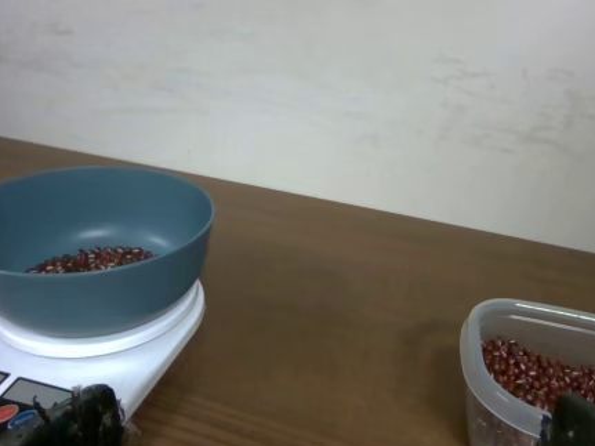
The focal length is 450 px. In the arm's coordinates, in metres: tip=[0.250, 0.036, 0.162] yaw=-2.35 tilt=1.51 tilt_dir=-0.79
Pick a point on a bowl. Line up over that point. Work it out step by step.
Bowl: pixel (53, 213)
Where the gripper would land: below the image
Gap right in the image ≈ -0.227 m
Gap up in the image ≈ 0.266 m
Image right, in the arm's axes = (cos(yaw), sin(yaw)) = (cos(-2.35), sin(-2.35)) = (-0.703, -0.711)
Image up, in the arm's axes = (-sin(yaw), cos(yaw)) = (0.711, -0.703)
Move = gap right * image right + gap up * image up = -0.227 * (-0.703, -0.711) + 0.266 * (0.711, -0.703) = (0.349, -0.026) m
Goal = tip + move = (0.250, 0.036) + (0.349, -0.026) = (0.599, 0.010) m
Distance to move = sqrt(0.349^2 + (-0.026)^2) = 0.350 m
Lined up already (within 0.02 m)? 0.350 >= 0.02, so no
